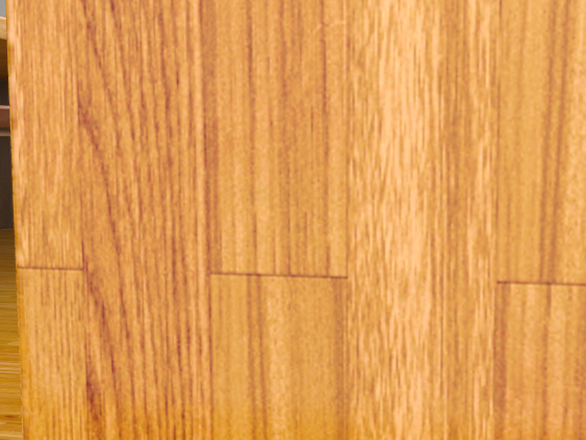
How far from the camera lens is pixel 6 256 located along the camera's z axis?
2626mm

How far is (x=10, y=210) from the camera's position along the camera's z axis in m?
3.47

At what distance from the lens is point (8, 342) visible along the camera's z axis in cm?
151

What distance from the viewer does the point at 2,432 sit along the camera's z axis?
1049 mm

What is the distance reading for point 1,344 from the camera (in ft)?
4.91
